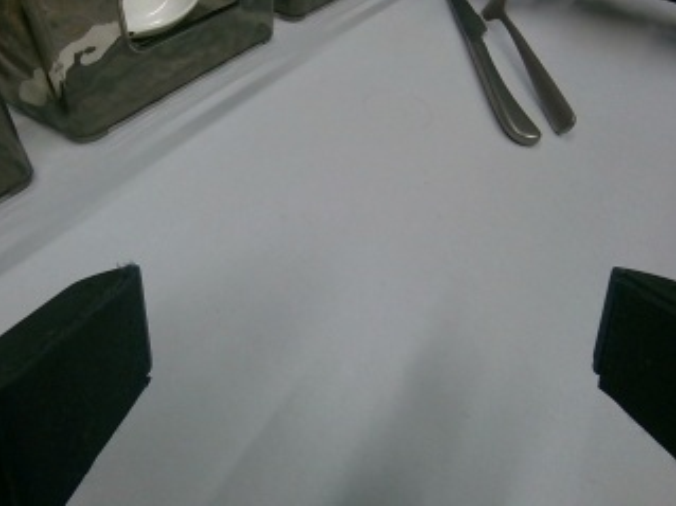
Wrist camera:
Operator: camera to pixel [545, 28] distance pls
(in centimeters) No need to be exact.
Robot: Close to 36 centimeters.
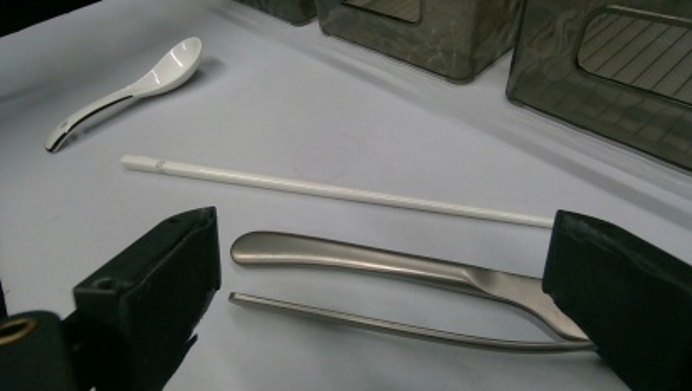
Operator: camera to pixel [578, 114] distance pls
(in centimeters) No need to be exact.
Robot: Close to 19 centimeters.
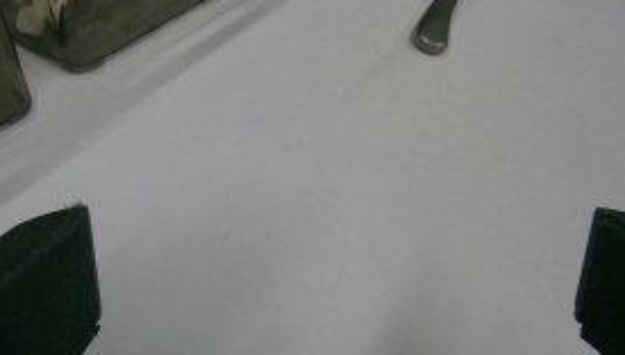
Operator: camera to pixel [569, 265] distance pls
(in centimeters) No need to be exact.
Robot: Close to 18 centimeters.
